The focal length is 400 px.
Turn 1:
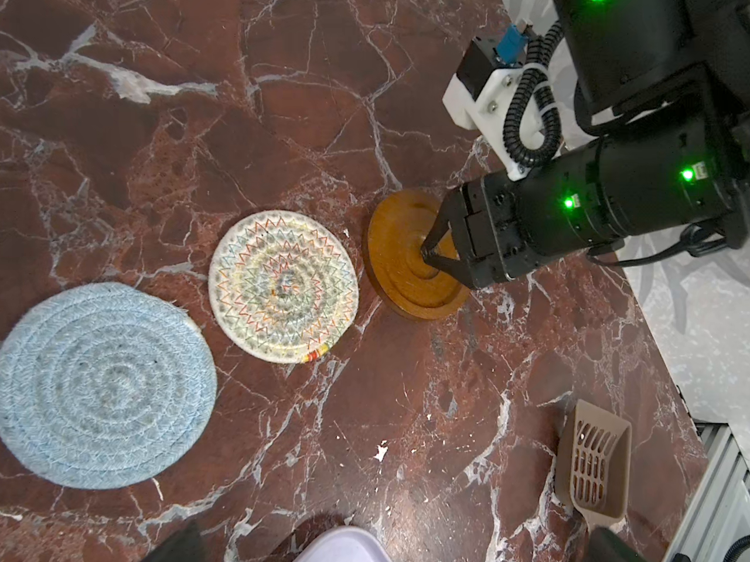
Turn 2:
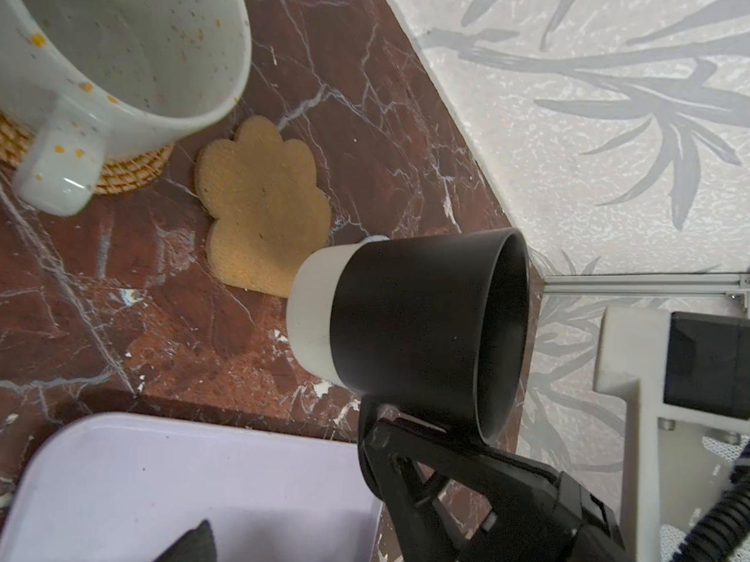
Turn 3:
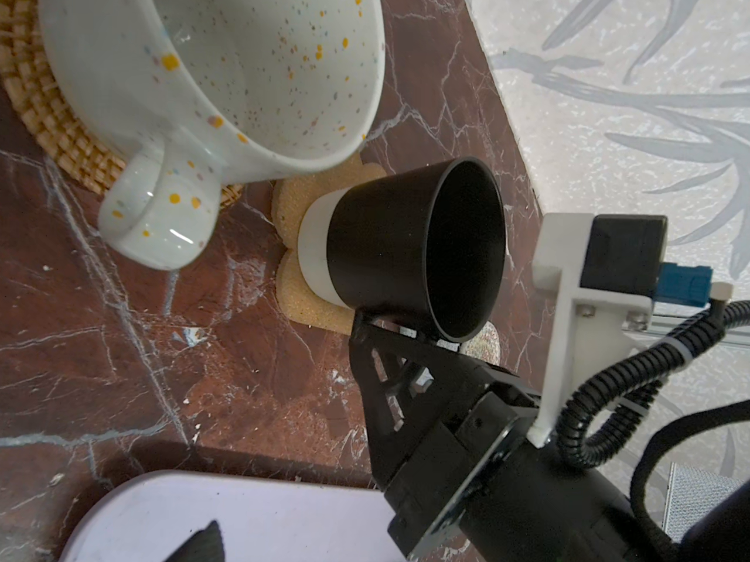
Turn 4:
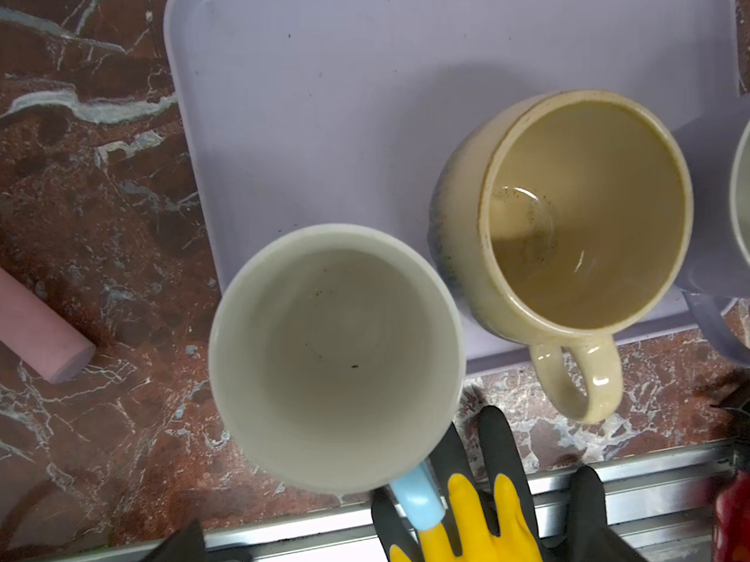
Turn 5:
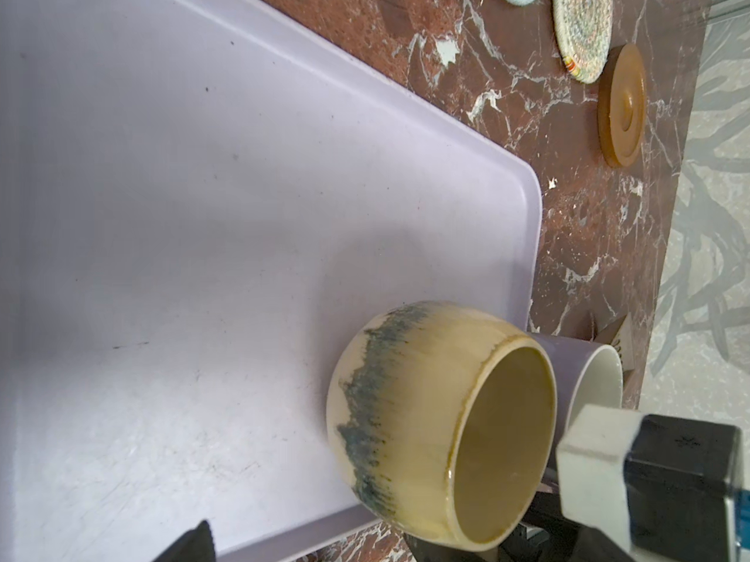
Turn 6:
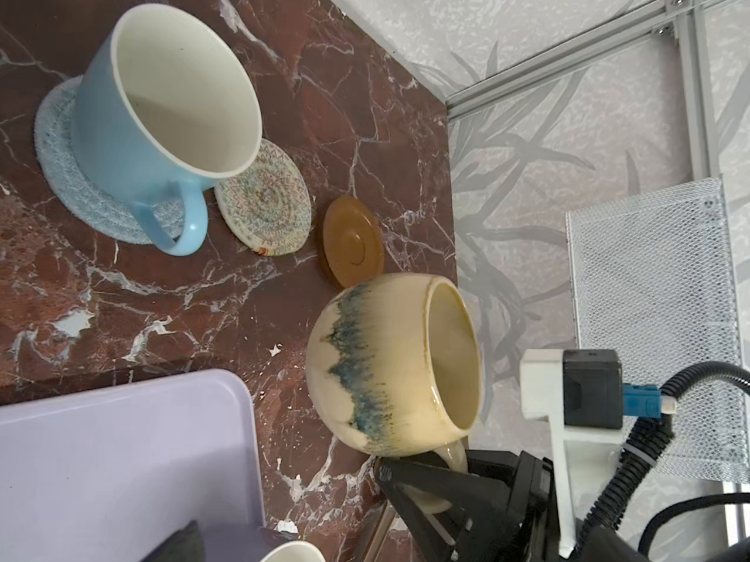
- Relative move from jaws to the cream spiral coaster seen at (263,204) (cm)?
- 11.7 cm to the left / 1.7 cm up / 32.3 cm forward
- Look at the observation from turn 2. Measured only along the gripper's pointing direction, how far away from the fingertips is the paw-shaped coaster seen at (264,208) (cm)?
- 24.6 cm
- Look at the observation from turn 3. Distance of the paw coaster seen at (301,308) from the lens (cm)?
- 25.3 cm
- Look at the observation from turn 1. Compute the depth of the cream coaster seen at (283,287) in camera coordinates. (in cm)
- 28.3 cm
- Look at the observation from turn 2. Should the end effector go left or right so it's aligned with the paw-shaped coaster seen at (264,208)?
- left
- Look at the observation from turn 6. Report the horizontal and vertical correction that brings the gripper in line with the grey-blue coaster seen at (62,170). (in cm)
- 20.7 cm to the left / 5.8 cm up
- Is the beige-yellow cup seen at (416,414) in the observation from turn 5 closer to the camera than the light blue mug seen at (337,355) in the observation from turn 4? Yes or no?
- yes
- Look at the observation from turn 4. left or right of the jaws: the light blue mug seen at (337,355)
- left
